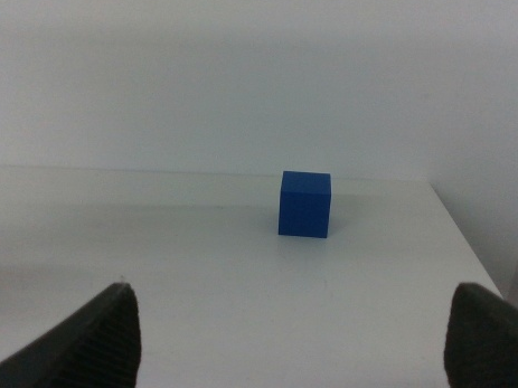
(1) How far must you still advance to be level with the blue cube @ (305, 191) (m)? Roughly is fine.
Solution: ~0.36 m
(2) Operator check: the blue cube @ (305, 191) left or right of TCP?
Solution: right
